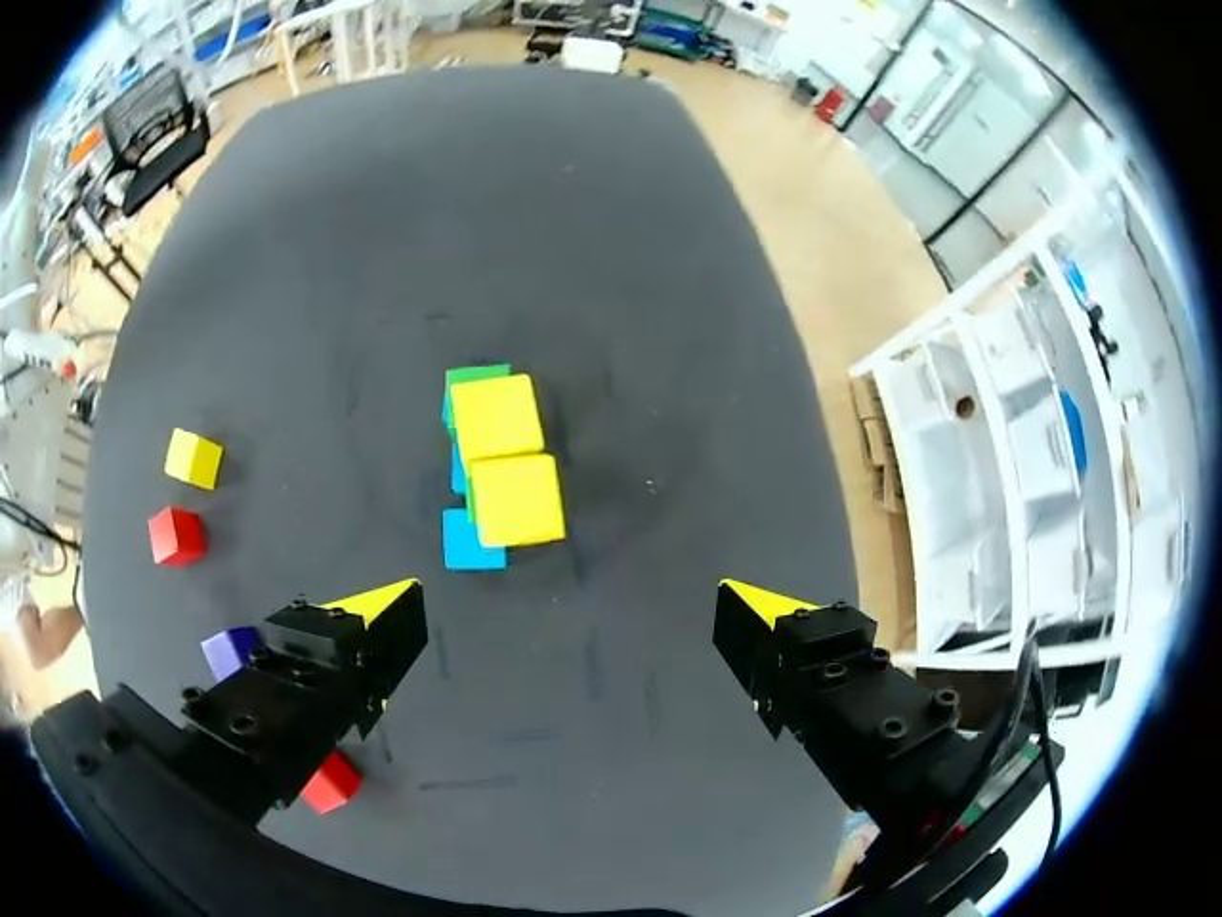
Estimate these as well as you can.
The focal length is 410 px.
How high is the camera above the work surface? It's 229mm up.
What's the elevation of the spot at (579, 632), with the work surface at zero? It's 0mm up.
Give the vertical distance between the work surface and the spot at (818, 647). Its height is 166mm.
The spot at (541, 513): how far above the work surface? Its height is 88mm.
